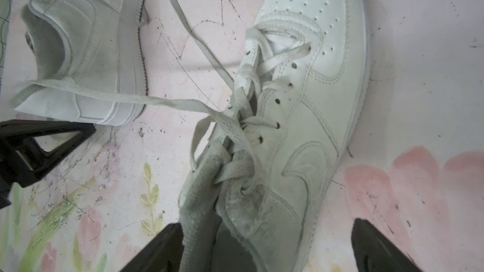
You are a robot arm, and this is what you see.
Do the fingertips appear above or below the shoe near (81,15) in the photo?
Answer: Below.
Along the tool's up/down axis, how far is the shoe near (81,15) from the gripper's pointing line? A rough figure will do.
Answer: Up by 8 centimetres.
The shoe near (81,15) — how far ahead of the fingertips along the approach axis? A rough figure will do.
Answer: 19 centimetres.
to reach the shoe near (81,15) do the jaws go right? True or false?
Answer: False.
